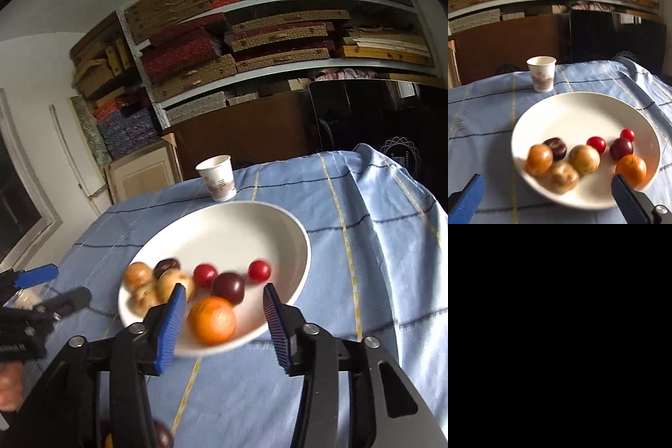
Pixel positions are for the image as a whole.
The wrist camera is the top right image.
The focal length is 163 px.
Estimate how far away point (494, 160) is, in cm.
27.6
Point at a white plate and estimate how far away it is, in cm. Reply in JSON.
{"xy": [576, 111], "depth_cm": 34.7}
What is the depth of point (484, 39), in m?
0.986
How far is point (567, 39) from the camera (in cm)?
108.5
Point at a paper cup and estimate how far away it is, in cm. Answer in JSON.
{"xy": [541, 73], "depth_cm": 38.7}
